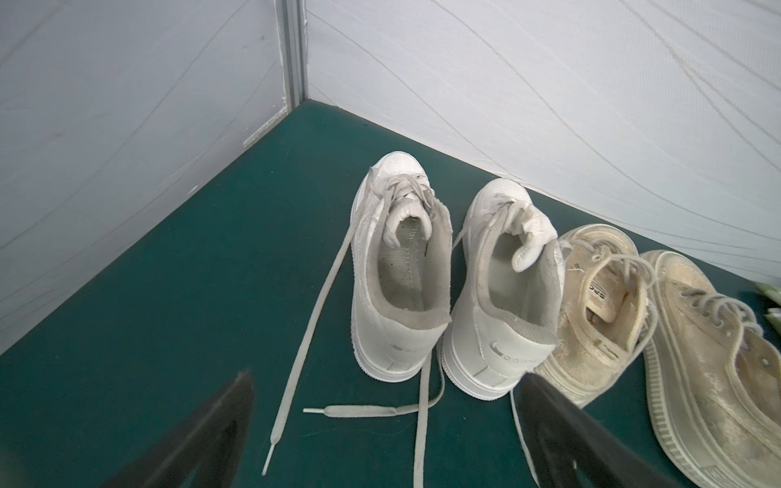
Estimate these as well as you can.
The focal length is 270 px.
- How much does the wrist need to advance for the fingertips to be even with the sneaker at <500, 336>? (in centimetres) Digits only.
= 8.0
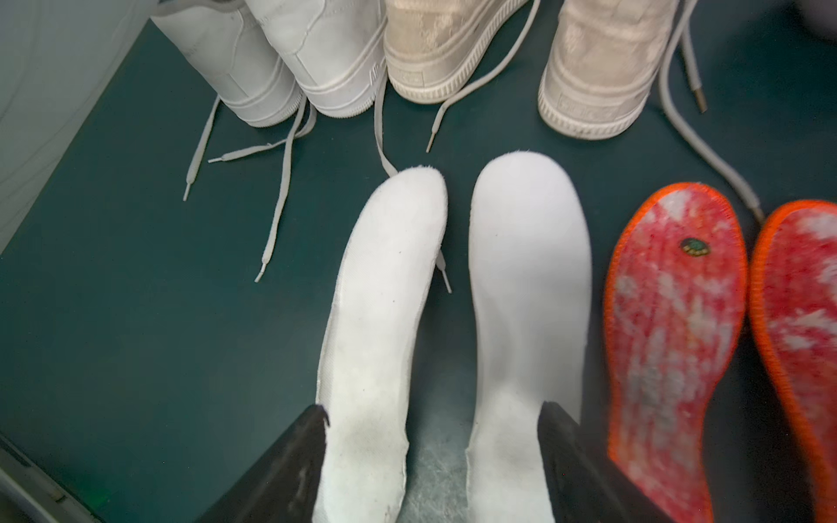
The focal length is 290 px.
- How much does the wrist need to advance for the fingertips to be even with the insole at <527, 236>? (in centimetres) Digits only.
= 13.1
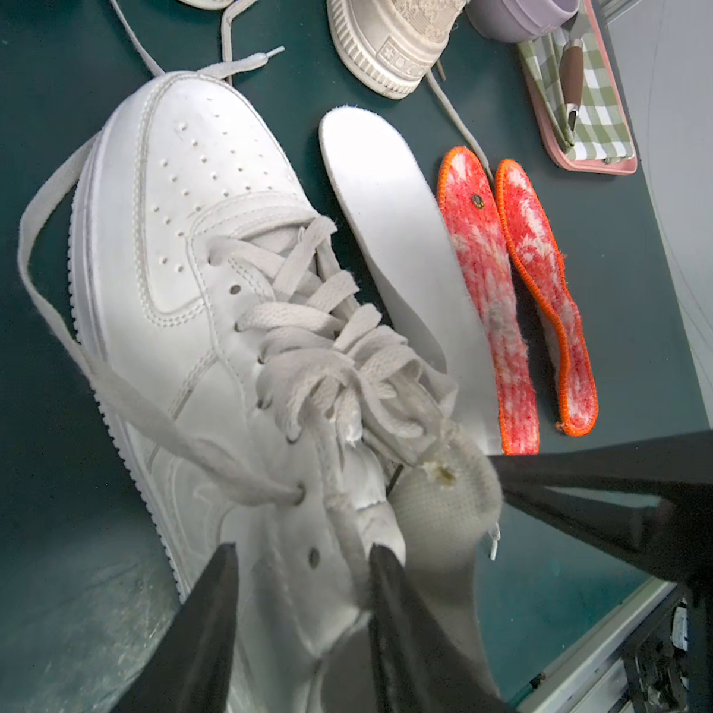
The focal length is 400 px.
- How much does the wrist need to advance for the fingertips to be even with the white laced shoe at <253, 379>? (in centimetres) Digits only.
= 4.8
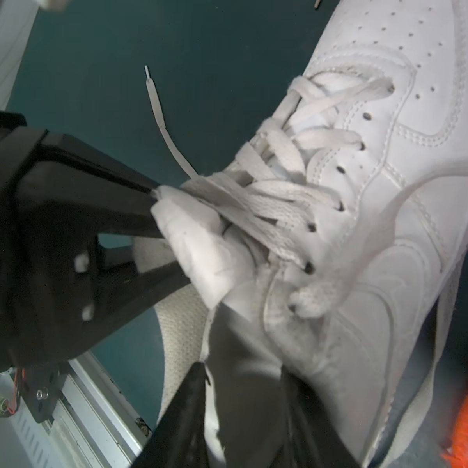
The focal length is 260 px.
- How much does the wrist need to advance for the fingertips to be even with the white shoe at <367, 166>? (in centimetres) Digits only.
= 4.1
